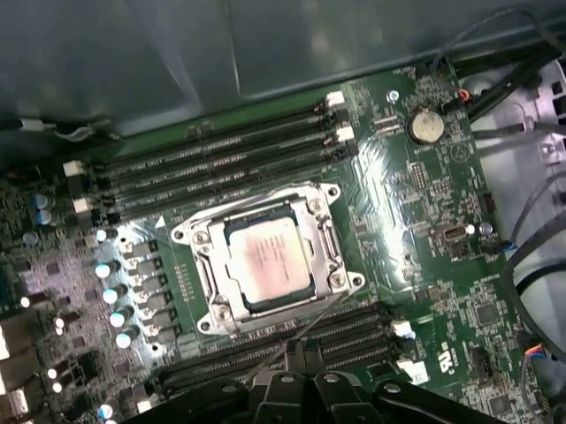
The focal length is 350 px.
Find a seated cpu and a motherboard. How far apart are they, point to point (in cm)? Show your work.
Seated cpu: pixel (268, 256), depth ≈ 20.3 cm
Motherboard: pixel (327, 214), depth ≈ 20.8 cm
Offset in the image plane ≈ 4.3 cm
Depth offset = 20.8 - 20.3 = 0.5 cm
Total distance = √(offset in the image plane² + depth offset²) = √(4.3² + 0.5²) = 4.3 cm
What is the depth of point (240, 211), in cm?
20.6
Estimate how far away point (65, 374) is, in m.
0.196
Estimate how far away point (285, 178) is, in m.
0.210
